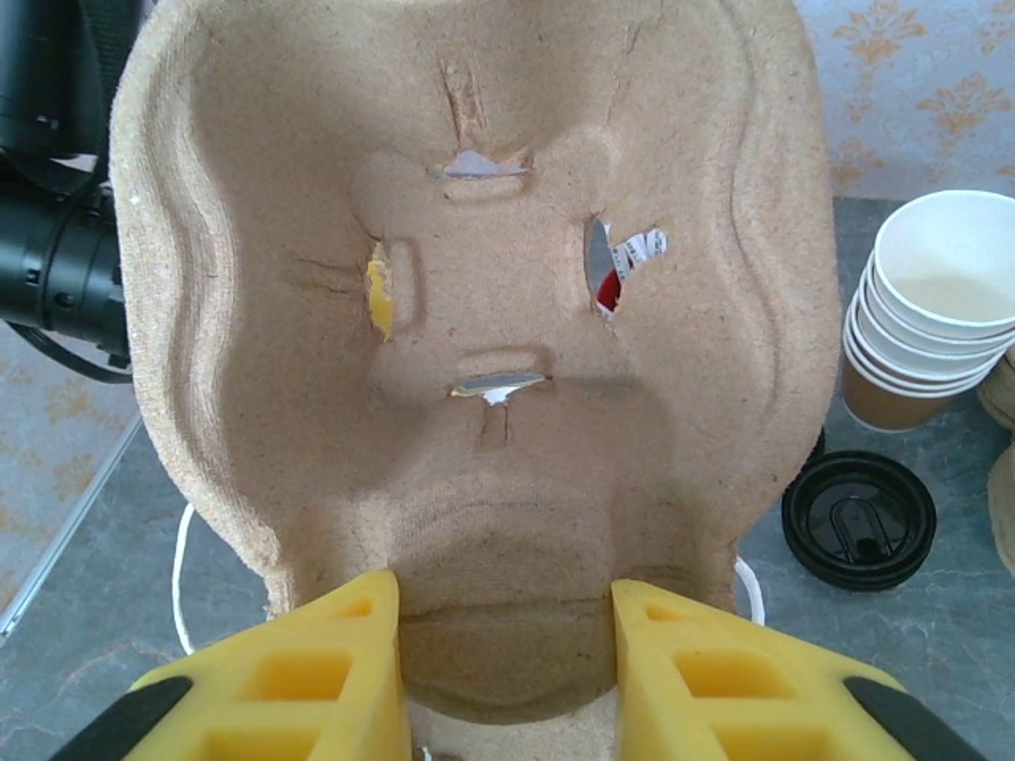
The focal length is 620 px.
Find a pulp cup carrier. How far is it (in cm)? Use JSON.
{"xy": [478, 317], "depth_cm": 12.4}
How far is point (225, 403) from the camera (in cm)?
9.1
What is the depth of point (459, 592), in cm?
8.8
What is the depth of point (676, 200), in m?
0.100
